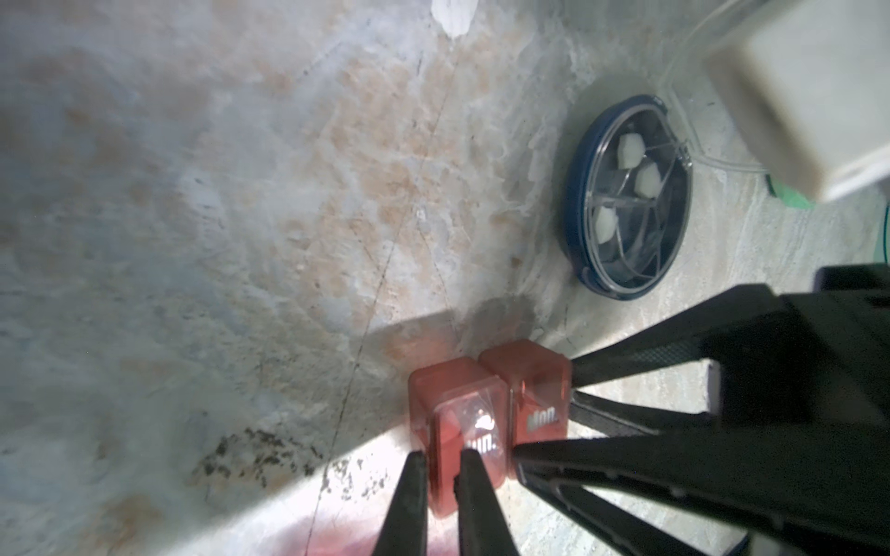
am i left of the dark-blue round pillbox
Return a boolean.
true
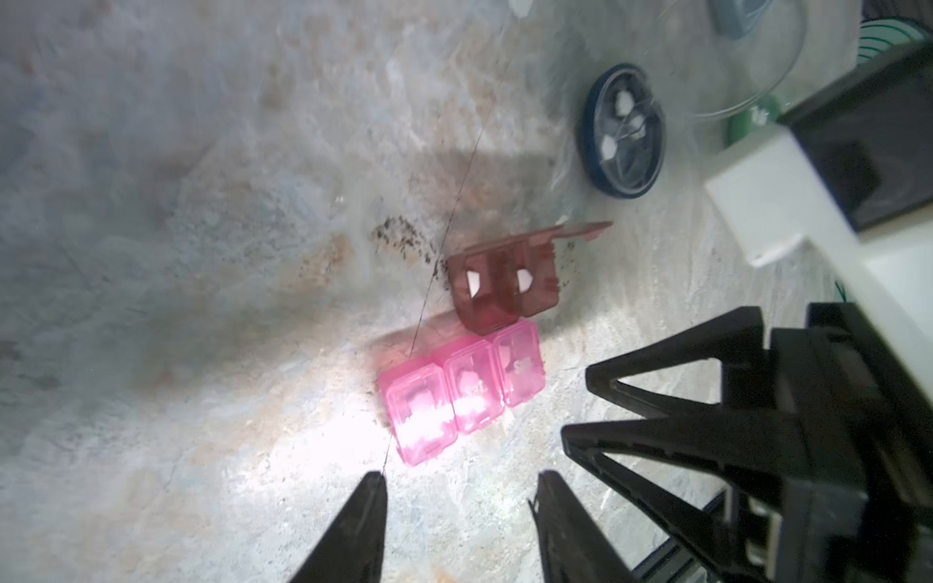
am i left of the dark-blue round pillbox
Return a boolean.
true
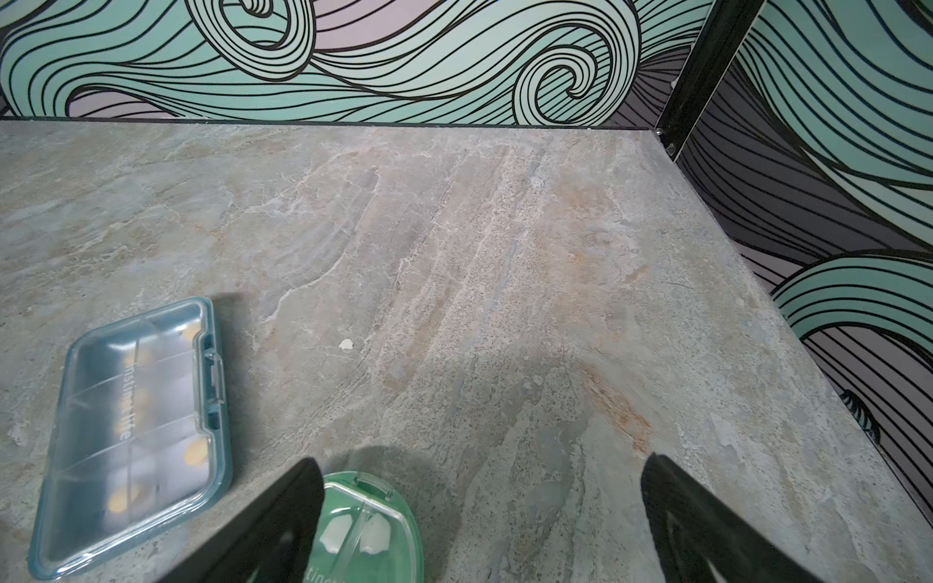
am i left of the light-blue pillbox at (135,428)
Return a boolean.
false
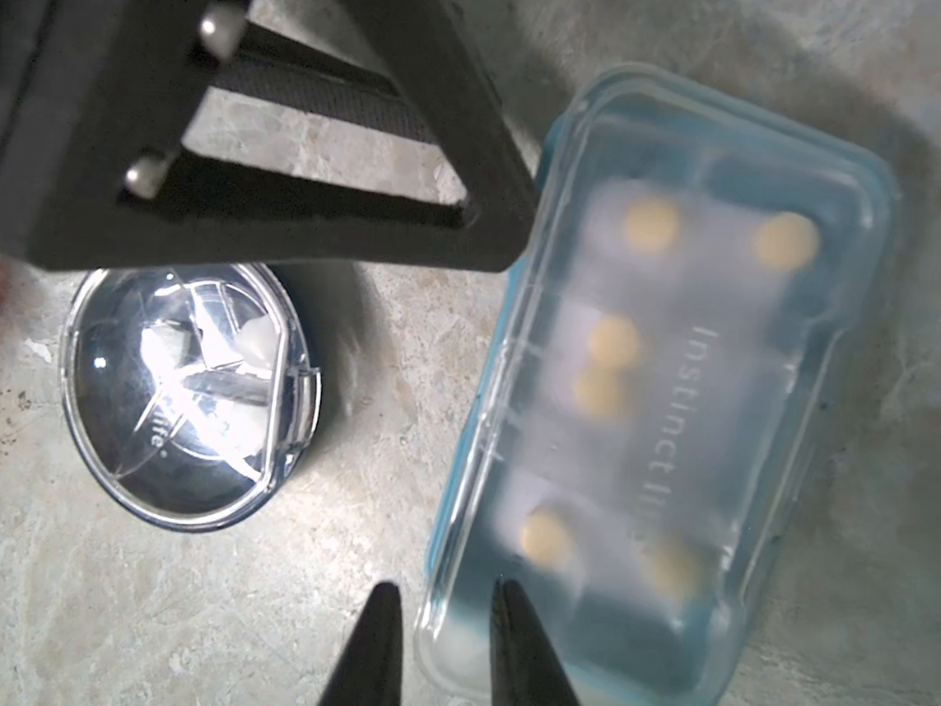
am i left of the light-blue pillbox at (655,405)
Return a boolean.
true
